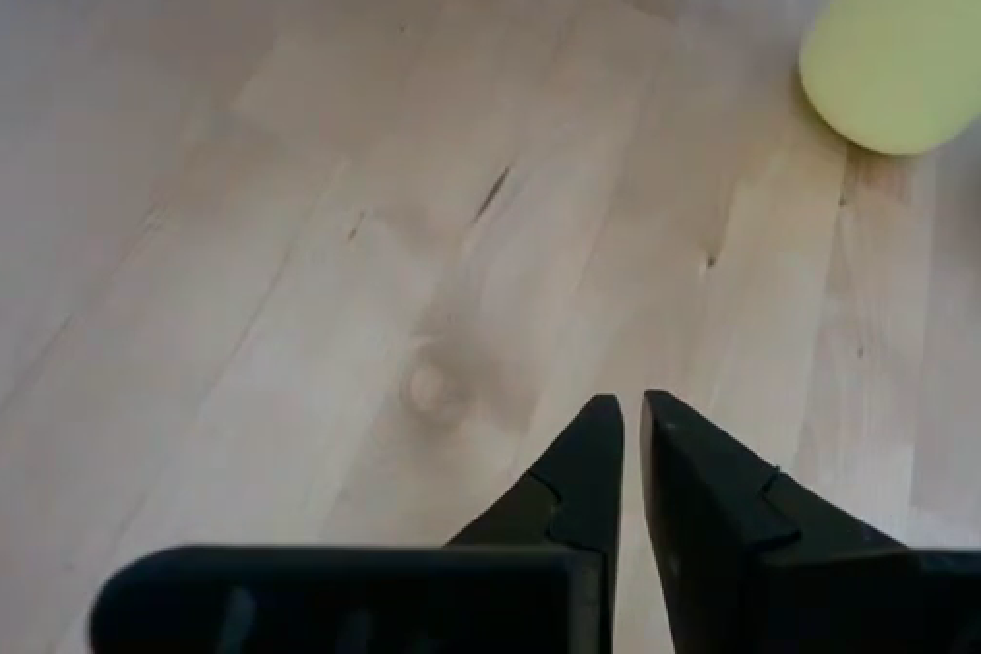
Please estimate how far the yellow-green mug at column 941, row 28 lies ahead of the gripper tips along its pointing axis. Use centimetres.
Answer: 14.6 cm.
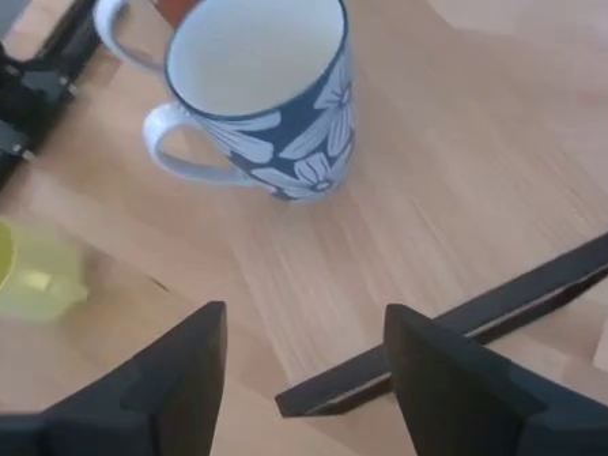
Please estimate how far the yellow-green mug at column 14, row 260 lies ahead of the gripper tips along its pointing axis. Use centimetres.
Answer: 27.3 cm.
